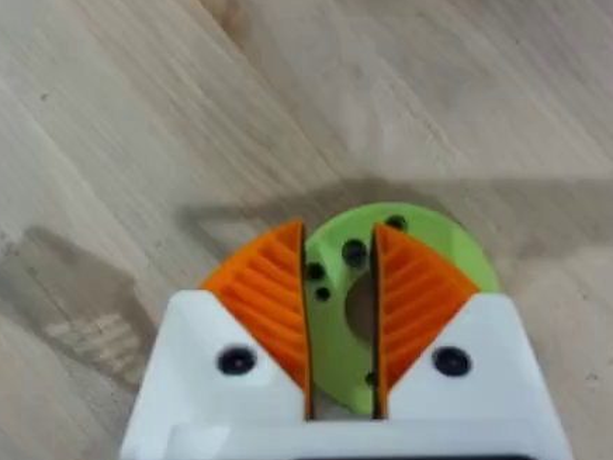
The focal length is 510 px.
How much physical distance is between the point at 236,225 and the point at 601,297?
0.526 feet

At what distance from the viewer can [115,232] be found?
0.237 meters

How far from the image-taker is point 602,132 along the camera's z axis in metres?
0.211

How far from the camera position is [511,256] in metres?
0.217

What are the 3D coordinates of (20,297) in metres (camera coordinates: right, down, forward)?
(-0.132, 0.031, 0.244)

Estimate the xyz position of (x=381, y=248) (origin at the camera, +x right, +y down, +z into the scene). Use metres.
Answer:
(0.027, 0.006, 0.181)

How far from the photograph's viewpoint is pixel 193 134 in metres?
0.232

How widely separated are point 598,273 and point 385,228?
0.332 feet

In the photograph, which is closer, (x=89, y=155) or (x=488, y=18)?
(x=488, y=18)

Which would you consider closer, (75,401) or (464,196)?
(464,196)

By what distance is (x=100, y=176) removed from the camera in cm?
23.7

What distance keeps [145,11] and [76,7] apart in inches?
1.26

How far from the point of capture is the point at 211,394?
13.0 cm

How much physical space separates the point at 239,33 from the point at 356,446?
0.183 meters

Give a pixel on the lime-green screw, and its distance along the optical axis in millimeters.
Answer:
(356, 275), 209 millimeters

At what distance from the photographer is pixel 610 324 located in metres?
0.213

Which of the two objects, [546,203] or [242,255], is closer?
[242,255]

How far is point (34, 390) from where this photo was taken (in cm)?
24.5
